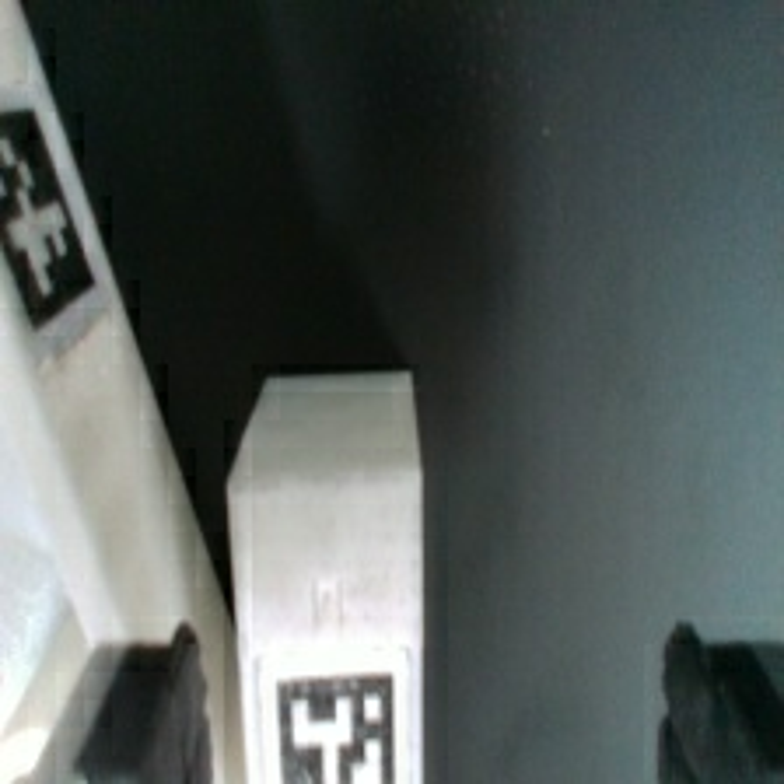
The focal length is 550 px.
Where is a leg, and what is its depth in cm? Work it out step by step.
Pixel: (334, 582)
Edges: (232, 577), (421, 577)
Apparent span = 421 − 232 = 189 px
Real span ≈ 3.0 cm
Distance from the camera = focal length × real span / apparent span = 550 × 3.0 / 189 = 8.7 cm
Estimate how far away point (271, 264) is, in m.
0.110
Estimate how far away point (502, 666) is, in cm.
12.8
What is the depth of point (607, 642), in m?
0.128
